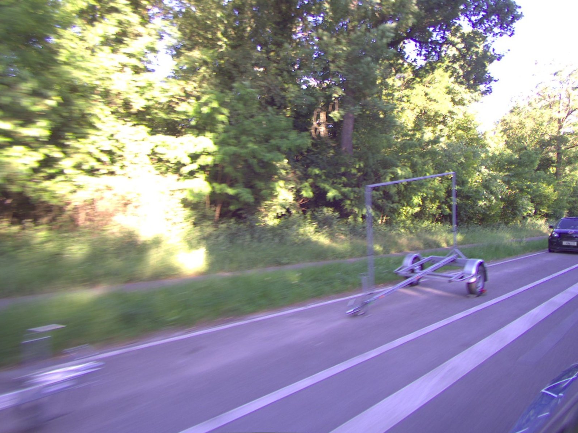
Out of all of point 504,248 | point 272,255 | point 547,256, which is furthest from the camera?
point 504,248

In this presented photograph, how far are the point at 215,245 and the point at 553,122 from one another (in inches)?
1986

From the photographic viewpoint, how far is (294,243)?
43.3 feet

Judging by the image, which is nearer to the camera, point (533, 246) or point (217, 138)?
point (217, 138)

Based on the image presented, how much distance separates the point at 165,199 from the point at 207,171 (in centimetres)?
379

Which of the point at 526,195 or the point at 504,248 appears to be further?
the point at 526,195

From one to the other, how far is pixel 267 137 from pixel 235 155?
131 cm

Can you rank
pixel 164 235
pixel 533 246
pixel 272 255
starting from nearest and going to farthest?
pixel 164 235 → pixel 272 255 → pixel 533 246

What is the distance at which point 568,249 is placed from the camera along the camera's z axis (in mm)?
16752

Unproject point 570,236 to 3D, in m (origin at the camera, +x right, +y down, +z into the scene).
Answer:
(11.88, 0.83, 16.16)

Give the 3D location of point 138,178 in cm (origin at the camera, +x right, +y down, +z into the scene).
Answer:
(-469, -113, 1081)

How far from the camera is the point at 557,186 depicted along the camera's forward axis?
1614 inches

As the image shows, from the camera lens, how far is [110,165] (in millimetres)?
11418

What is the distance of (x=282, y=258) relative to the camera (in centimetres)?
1127

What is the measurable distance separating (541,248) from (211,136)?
15853 millimetres

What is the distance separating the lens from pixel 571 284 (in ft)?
27.5

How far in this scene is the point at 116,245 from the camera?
931 centimetres

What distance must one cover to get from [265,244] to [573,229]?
13.3 m

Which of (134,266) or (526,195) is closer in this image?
(134,266)

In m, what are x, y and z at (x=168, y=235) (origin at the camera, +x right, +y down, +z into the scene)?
(-3.64, 0.55, 10.49)

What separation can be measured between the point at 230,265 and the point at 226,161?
4.50m

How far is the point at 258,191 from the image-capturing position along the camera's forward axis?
45.5 feet

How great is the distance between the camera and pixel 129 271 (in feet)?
26.4
